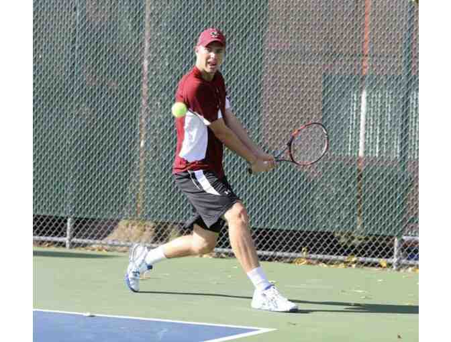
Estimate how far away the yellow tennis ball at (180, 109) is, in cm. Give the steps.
Endpoints: (171, 110), (187, 110)
Physical span ≈ 11.1 cm
Span in pixels = 187 - 171 = 16 px
Focal length ≈ 2050 px
Distance from the camera = focal length × physical span / span in pixels = 2050 × 11.1 / 16 = 1422.2 cm
